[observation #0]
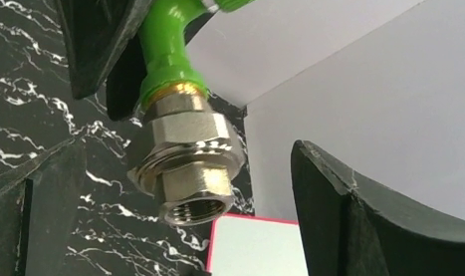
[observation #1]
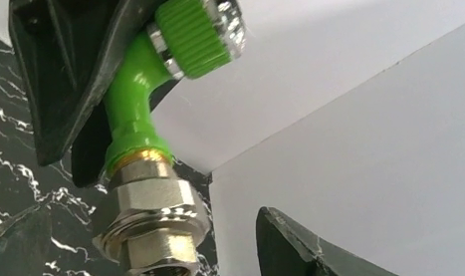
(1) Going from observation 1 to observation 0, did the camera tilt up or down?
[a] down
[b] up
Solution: a
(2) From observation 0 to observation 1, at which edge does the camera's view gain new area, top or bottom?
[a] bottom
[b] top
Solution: b
